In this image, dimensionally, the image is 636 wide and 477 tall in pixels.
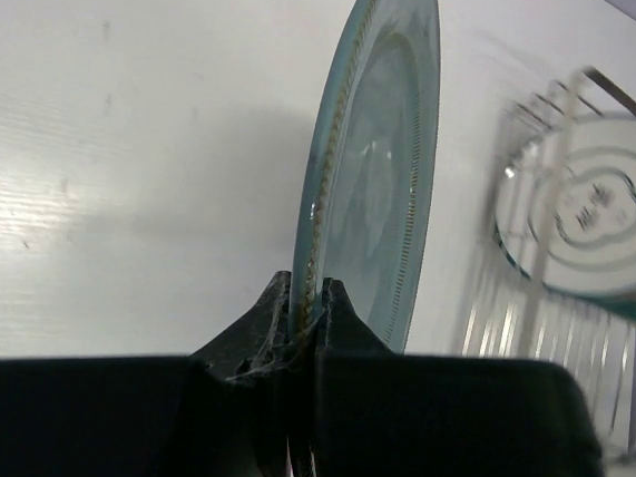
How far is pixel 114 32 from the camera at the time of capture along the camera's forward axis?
331mm

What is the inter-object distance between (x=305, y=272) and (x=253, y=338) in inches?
0.97

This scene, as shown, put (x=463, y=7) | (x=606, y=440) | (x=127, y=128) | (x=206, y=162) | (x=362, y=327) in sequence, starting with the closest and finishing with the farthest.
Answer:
(x=362, y=327) → (x=127, y=128) → (x=206, y=162) → (x=463, y=7) → (x=606, y=440)

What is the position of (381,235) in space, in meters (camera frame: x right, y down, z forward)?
(0.032, -0.001, 0.219)

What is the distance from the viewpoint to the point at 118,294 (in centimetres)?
33.5

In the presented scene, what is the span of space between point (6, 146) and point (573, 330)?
67.6 centimetres

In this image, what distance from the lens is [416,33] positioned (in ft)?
0.598

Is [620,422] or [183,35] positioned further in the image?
[620,422]

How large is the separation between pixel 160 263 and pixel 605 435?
0.698m

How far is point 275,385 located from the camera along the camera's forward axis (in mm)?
73

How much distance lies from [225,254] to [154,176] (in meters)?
0.085

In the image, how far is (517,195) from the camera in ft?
1.640

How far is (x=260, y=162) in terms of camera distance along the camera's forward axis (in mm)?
387

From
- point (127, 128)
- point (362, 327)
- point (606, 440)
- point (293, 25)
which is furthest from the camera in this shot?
point (606, 440)

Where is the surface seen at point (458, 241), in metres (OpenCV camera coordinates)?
(0.162, 0.003, 0.501)

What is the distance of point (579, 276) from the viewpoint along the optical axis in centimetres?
43.4

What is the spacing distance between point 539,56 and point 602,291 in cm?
33.2

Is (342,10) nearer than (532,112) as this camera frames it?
Yes

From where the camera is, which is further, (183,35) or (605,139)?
(605,139)

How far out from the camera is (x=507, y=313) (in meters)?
0.540

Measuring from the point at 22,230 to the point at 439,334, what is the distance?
404 millimetres

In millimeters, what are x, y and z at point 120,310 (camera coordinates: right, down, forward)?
(-150, 55, 335)

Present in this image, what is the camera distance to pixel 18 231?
0.305m
